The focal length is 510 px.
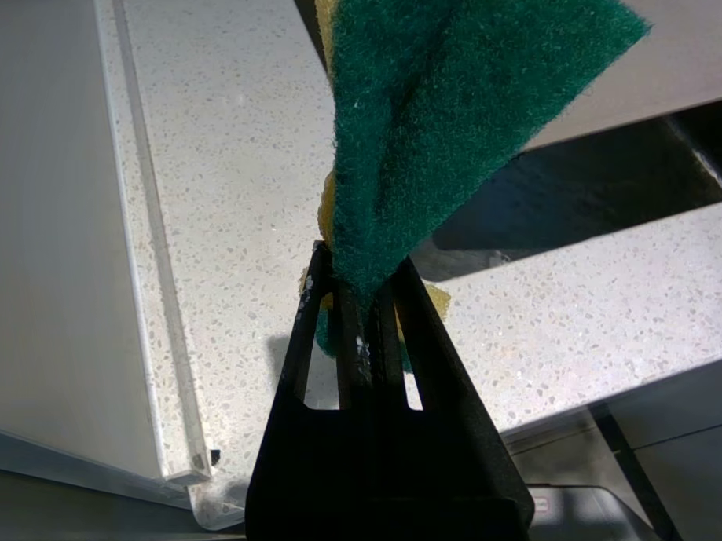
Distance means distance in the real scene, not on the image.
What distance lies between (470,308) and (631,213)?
147 millimetres

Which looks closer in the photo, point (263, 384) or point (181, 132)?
point (263, 384)

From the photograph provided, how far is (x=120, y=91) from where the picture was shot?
412 millimetres

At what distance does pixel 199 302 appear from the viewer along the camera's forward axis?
0.326 metres

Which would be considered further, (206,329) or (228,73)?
(228,73)

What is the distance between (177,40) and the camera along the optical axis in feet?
1.474

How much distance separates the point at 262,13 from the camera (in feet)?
1.549

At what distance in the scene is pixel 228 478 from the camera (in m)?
0.278

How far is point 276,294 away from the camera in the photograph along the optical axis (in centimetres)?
33.1

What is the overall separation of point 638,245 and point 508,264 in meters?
0.089

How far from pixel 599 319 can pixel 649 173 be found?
0.471 feet

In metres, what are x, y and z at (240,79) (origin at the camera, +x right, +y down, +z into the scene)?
(-0.103, -0.163, 0.428)

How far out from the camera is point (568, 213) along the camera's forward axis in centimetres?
38.2

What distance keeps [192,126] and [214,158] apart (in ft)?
0.134

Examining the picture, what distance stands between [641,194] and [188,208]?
1.089 ft

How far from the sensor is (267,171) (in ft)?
1.248

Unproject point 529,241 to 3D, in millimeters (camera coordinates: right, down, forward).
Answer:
(117, -20, 368)

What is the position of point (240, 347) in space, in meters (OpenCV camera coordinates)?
(-0.075, 0.048, 0.313)

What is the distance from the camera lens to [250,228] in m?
0.354

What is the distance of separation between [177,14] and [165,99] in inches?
4.30
